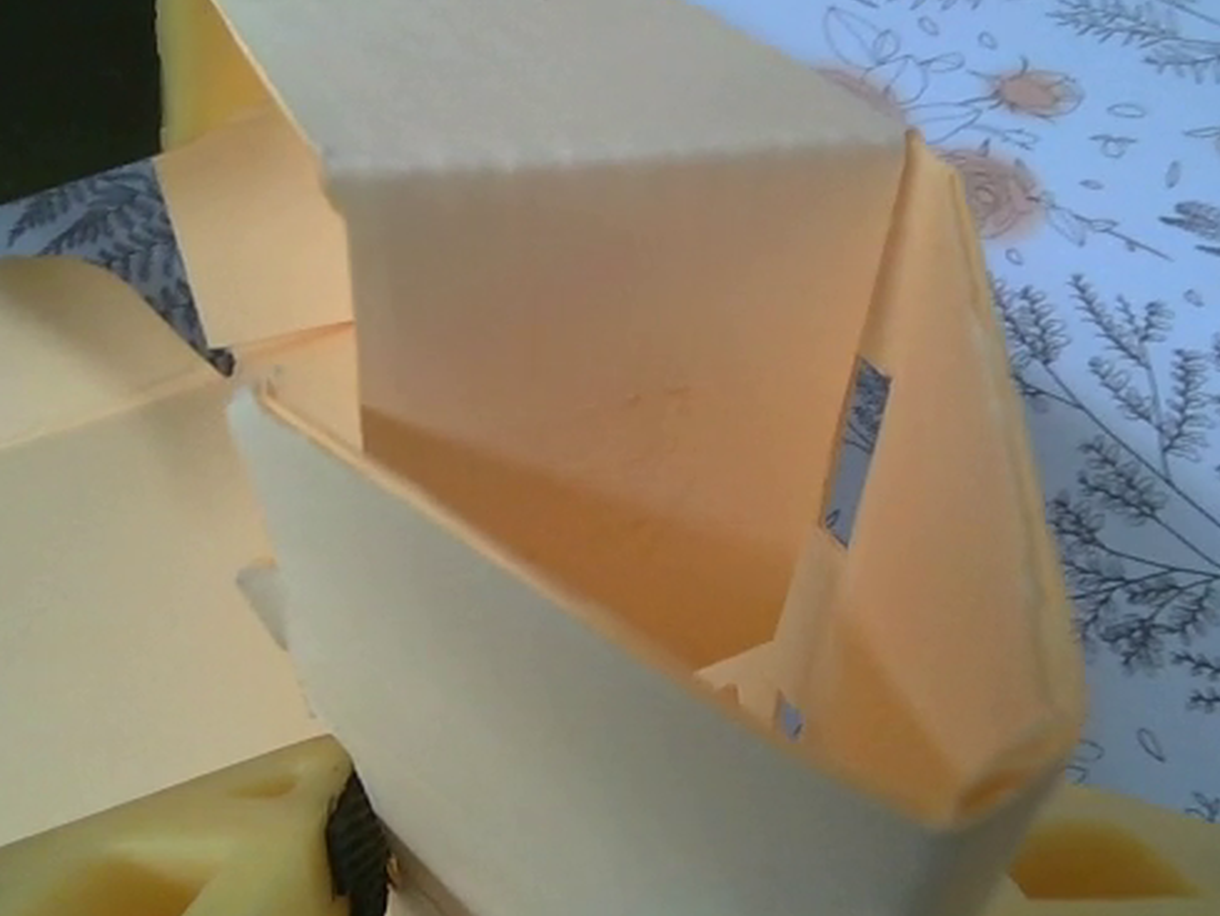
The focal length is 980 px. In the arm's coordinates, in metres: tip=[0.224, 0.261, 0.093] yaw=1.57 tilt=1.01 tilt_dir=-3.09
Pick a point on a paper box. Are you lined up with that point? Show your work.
Paper box: pixel (612, 305)
Going straight down, the gripper lands at: (605, 775)
Gap right in the image ≈ 0.004 m
Gap up in the image ≈ 0.029 m
Image right, in the arm's axes = (cos(yaw), sin(yaw)) = (cos(1.57), sin(1.57)) = (0.001, 1.000)
Image up, in the arm's axes = (-sin(yaw), cos(yaw)) = (-1.000, 0.001)
Move = gap right × image right + gap up × image up = 0.004 × (0.001, 1.000) + 0.029 × (-1.000, 0.001) = (-0.029, 0.004) m
Goal = tip + move = (0.224, 0.261) + (-0.029, 0.004) = (0.195, 0.265) m
Distance to move = √((-0.029)² + 0.004²) = 0.029 m
Lined up (within 0.02 m)? 0.029 ≥ 0.02, so no
